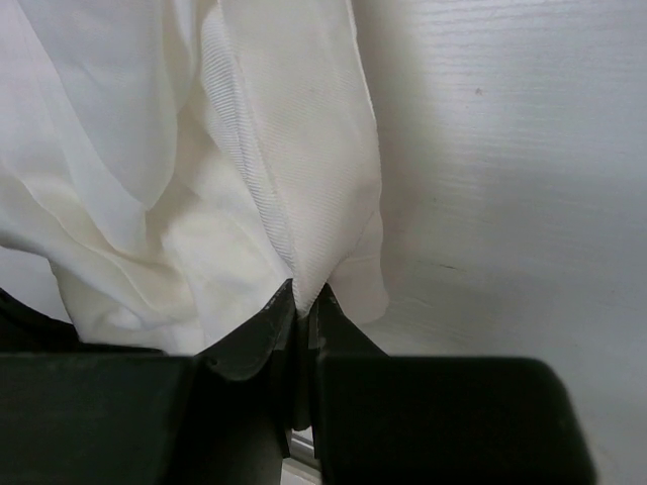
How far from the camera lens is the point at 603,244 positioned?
0.522 feet

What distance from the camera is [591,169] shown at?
15.2cm

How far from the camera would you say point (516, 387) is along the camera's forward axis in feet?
0.110

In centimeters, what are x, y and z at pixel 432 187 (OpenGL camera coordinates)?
(5.0, 2.8, -18.1)

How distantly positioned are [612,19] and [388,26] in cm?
8.0

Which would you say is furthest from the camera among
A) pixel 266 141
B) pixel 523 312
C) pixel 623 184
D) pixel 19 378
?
pixel 523 312

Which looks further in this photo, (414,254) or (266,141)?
(414,254)

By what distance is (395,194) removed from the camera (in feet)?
0.624

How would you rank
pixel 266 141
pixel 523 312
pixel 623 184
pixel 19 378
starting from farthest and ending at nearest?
pixel 523 312
pixel 623 184
pixel 266 141
pixel 19 378

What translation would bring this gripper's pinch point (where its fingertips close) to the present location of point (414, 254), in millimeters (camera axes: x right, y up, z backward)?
(52, 14, -47)

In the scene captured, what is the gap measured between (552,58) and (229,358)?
0.154 metres

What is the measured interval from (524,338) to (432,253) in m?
0.059

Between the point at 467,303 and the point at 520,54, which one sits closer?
the point at 520,54

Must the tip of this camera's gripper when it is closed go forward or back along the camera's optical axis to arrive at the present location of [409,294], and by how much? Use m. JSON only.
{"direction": "forward", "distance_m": 0.057}

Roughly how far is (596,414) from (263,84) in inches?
8.12

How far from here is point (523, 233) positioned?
0.561ft

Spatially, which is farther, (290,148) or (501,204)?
(501,204)

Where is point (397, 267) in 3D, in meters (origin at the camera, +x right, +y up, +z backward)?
(0.038, -0.010, -0.203)

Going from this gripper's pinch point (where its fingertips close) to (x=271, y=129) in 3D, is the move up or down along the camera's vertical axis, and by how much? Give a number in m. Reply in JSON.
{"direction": "up", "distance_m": 0.054}

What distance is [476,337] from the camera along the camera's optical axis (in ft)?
0.649

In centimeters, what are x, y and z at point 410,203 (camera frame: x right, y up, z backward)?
(4.1, 2.1, -18.8)

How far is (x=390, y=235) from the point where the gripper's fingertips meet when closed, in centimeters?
6.8

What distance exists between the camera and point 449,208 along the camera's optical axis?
18.1cm

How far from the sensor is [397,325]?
0.216m

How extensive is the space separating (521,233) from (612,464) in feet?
0.408

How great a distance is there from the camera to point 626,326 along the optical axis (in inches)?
6.53
